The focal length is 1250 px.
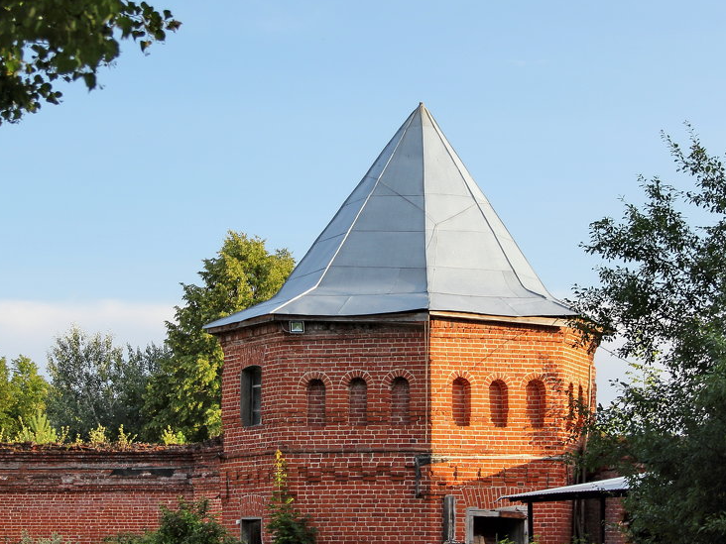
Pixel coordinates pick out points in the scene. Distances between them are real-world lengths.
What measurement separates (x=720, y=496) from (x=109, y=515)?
1371 cm

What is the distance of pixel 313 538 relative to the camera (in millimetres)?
19543

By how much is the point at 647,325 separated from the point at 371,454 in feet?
18.6

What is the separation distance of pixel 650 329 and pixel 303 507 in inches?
268

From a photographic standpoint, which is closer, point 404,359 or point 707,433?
point 707,433

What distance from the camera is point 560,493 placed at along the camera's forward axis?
58.9 feet

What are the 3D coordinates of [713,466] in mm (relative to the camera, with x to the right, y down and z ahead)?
(3468, 1923, 12175)

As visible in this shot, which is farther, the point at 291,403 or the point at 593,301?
the point at 291,403

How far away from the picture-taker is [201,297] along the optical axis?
3775 centimetres

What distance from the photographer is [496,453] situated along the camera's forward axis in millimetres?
19991

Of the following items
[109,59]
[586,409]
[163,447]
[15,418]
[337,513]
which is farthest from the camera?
[15,418]

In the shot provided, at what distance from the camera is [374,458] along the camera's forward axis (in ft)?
64.6

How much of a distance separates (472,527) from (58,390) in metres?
42.0

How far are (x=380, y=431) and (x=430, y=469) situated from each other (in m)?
1.01

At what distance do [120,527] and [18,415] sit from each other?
1337 inches

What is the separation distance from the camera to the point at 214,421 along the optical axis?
36.9m

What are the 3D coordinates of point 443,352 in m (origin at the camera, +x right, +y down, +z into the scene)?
(1.30, 1.29, 19.92)

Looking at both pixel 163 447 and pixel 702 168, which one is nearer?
pixel 702 168

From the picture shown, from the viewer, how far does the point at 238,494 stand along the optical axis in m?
21.2

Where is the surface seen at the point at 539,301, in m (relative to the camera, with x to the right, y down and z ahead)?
(2.95, 0.50, 20.79)

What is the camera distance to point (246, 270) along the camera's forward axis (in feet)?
125

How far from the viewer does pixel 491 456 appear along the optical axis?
19930 mm

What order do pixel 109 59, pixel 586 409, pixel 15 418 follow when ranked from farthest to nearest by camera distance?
pixel 15 418
pixel 586 409
pixel 109 59
